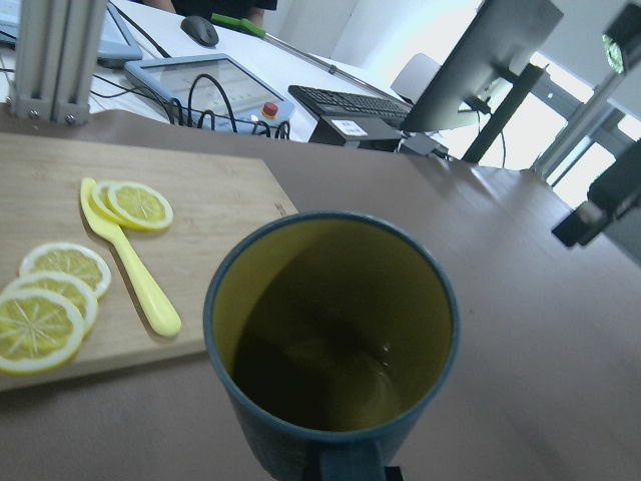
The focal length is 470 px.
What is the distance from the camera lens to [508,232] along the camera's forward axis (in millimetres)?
866

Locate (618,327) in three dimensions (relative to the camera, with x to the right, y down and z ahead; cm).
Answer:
(50.9, 14.4, 79.5)

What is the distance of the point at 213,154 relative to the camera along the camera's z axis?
545 millimetres

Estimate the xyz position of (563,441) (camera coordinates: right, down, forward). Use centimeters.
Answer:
(25.7, 21.0, 49.3)

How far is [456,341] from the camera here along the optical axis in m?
0.13

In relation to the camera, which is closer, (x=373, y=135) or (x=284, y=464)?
(x=284, y=464)

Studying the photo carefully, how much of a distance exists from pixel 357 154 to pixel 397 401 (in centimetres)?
65.6

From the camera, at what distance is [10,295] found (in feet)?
0.95

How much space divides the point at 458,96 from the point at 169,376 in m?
0.83

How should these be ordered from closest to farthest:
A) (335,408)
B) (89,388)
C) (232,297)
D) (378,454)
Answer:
1. (378,454)
2. (232,297)
3. (335,408)
4. (89,388)

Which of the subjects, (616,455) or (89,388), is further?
(616,455)

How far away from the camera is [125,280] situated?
35.3cm

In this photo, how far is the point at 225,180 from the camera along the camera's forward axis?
0.52 metres

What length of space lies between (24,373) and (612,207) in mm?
418

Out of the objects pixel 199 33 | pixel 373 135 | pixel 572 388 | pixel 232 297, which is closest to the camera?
pixel 232 297

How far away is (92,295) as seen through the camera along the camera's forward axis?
0.32 metres

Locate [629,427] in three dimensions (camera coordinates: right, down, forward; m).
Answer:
(0.386, 0.230, 0.579)

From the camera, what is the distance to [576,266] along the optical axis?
92.1 centimetres

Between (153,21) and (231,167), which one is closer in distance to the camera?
(231,167)

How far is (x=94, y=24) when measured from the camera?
42.3cm

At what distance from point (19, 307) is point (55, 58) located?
25.7 cm

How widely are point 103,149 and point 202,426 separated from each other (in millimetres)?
288

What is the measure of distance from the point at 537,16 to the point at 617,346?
0.65m
